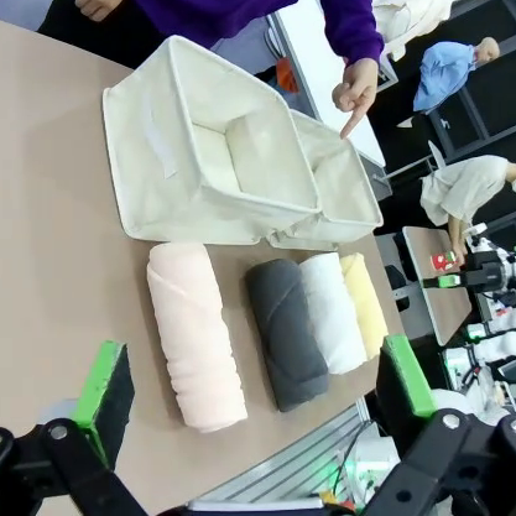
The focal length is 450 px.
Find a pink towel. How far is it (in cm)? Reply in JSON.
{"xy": [194, 334], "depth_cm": 47.6}
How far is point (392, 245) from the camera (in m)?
2.69
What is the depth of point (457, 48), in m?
2.73
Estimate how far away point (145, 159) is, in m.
0.52
